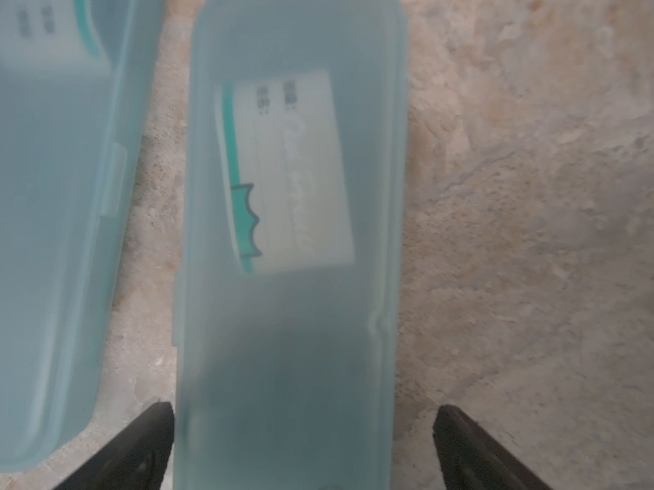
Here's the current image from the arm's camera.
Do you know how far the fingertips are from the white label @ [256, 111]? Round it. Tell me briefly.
About 0.10 m from the white label @ [256, 111].
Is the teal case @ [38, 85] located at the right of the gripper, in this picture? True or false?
False.
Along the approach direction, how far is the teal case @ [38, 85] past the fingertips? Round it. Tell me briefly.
0.06 m forward.
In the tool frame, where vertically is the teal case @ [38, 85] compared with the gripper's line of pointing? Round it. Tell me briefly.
Should be 0.10 m up.
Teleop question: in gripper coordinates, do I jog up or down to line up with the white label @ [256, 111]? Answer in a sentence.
Move up.
